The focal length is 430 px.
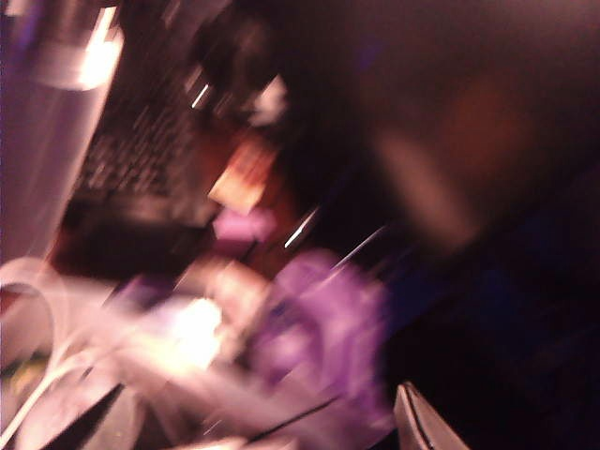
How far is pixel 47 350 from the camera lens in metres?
0.254

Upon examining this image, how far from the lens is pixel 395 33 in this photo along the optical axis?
461 mm

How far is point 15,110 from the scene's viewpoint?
0.229 m

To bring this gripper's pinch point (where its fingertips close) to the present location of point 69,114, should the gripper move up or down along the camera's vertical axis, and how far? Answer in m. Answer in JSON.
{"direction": "up", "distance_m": 0.099}

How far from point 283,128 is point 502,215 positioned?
38.2cm

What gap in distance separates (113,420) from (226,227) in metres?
0.351

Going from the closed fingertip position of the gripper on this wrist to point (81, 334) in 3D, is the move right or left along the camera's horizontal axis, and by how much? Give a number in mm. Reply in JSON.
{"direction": "left", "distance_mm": 120}

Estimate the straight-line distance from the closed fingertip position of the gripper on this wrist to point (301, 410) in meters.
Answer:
0.207

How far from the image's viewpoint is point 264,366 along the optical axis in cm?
32.6

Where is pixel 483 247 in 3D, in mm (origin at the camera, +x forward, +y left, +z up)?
(356, -148, -19)

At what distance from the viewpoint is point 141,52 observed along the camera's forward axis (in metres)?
0.570

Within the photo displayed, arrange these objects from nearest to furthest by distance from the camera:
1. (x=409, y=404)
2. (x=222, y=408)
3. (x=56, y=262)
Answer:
1. (x=409, y=404)
2. (x=222, y=408)
3. (x=56, y=262)

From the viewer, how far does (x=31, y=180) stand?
0.262 m

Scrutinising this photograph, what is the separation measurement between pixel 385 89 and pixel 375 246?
17.2 centimetres

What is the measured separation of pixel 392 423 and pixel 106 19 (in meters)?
0.325

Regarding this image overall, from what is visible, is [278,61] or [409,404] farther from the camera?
[278,61]

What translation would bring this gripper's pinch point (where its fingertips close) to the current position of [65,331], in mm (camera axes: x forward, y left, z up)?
(146, 127, -24)

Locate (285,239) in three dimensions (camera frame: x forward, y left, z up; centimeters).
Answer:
(53.1, 2.5, -2.0)

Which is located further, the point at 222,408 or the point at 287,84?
the point at 287,84

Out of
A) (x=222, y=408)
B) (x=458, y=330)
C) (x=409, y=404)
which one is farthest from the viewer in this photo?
(x=458, y=330)

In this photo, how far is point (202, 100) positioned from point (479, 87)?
1.231 feet

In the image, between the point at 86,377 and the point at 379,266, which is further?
the point at 379,266

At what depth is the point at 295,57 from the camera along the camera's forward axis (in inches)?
24.68

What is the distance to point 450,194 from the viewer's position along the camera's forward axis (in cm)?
38.1

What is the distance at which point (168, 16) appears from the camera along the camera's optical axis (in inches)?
26.56

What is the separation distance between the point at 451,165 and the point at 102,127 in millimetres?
346

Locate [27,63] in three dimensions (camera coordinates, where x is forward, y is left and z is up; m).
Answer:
(0.216, 0.140, 0.081)
